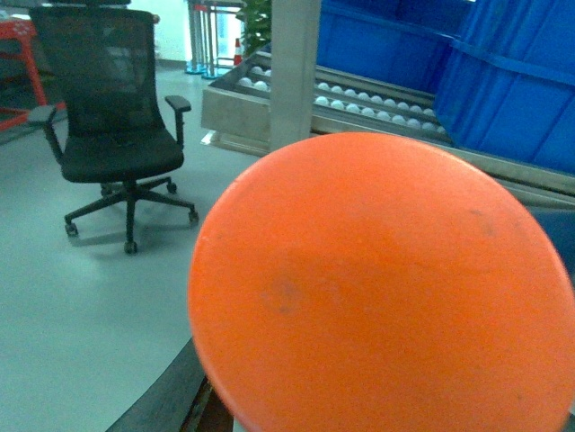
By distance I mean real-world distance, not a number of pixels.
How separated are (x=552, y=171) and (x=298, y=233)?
0.74 metres

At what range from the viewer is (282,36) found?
0.51 meters

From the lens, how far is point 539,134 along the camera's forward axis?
2.113 feet

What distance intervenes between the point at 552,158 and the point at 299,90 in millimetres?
489

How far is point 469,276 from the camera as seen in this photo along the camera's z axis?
65mm

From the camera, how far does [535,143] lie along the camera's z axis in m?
0.65

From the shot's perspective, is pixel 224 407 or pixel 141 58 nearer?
pixel 224 407

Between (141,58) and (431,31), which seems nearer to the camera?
(431,31)

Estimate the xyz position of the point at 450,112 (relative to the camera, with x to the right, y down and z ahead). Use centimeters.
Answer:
(33.3, -24.0, 77.6)

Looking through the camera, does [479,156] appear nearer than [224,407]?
No

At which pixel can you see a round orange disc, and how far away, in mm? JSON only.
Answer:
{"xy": [377, 289], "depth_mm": 64}

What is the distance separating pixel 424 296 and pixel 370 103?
0.92 meters

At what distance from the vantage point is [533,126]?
2.094 feet

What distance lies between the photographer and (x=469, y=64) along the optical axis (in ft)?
2.38

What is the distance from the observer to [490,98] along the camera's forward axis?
62.5cm

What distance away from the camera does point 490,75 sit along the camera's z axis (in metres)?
0.61

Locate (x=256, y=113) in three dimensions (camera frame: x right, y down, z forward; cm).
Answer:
(-7.0, -18.9, 61.9)

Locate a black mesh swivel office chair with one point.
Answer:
(112,109)
